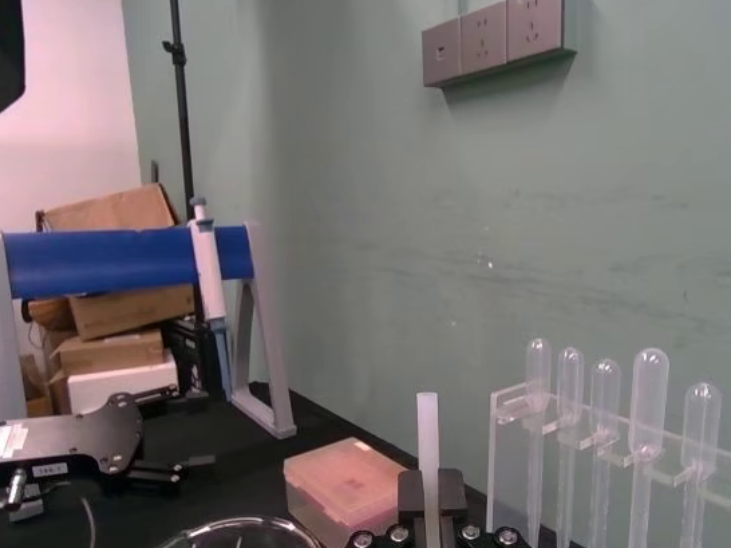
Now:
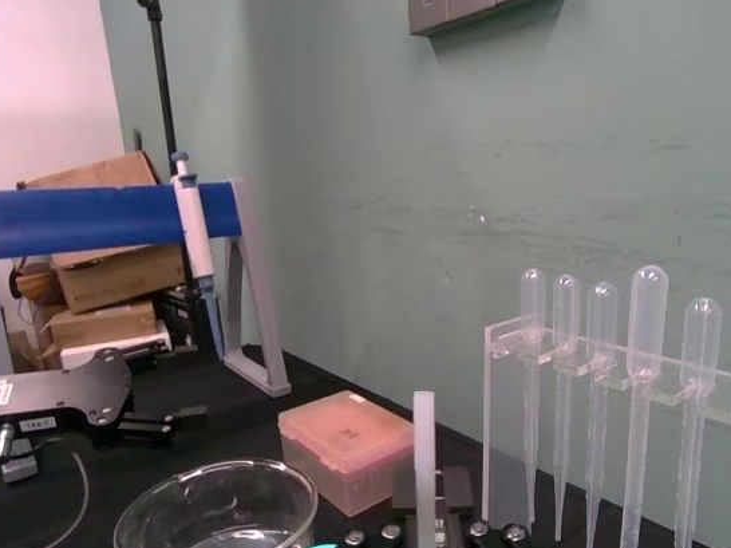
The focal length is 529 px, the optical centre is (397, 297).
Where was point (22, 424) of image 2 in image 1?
[34, 469]
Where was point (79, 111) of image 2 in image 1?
[100, 143]
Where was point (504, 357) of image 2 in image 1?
[509, 423]
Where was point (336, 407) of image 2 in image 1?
[341, 456]
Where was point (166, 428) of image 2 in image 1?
[175, 477]
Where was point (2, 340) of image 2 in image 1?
[16, 376]
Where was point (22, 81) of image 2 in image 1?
[47, 113]
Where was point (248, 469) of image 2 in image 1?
[256, 527]
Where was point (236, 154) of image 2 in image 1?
[250, 190]
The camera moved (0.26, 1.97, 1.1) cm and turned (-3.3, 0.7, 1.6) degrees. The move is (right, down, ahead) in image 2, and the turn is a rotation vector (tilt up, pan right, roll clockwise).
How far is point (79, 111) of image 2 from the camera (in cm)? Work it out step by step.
In image 1: (100, 143)
Lens distortion: small
Without the rotation = (100, 143) rotated by (3.3, -0.7, -1.6) degrees = (81, 117)
Disparity in y = 117 - 111 = 6 px, too small to triangulate
Estimated depth ≈ 222.3 cm
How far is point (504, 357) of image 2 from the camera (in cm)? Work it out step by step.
In image 1: (509, 423)
Lens distortion: small
Without the rotation = (509, 423) rotated by (3.3, -0.7, -1.6) degrees = (504, 388)
Disparity in y = 388 - 357 = 31 px
Pixels from centre = 388 - 297 = 91 px
Depth = (focal length · move down - pixels from centre · move ahead) / disparity = (529 · 1.97 - 91 · 1.1) / 31 = (1042.13 - 100.1) / 31 = 942.03 / 31 = 30.4 cm
